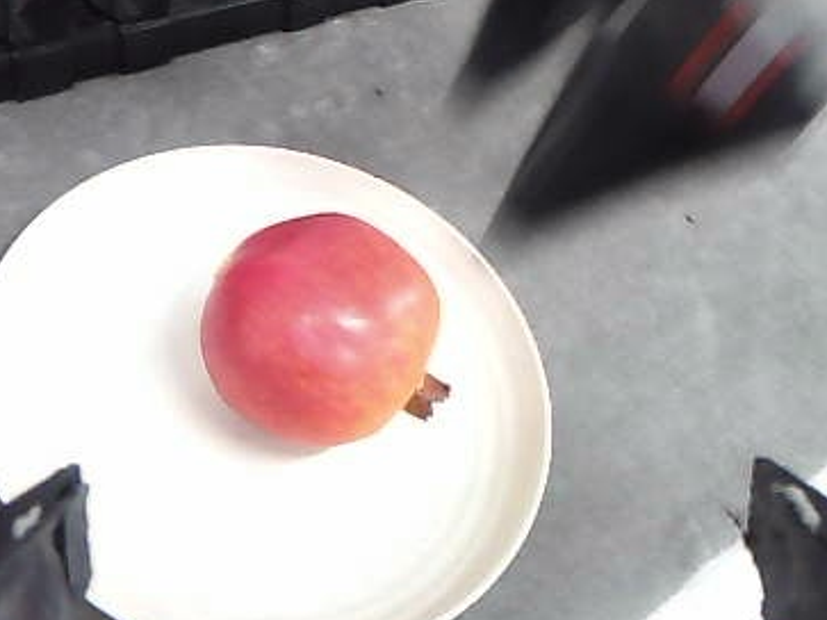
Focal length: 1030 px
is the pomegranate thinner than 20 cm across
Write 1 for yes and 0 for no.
1

